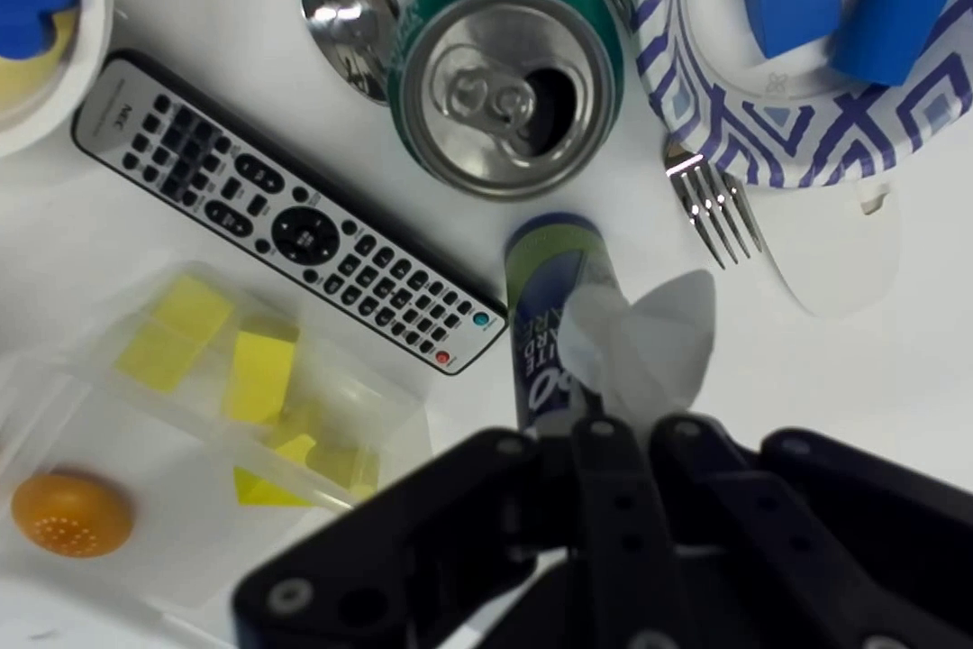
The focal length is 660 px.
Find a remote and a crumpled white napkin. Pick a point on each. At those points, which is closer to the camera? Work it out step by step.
Remote: at (289, 216), depth ≈ 28.9 cm
Crumpled white napkin: at (650, 348), depth ≈ 15.6 cm
Comparison: 15.6 < 28.9
Closer: crumpled white napkin
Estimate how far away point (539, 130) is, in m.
0.169
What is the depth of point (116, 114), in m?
0.263
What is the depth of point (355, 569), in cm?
9.0
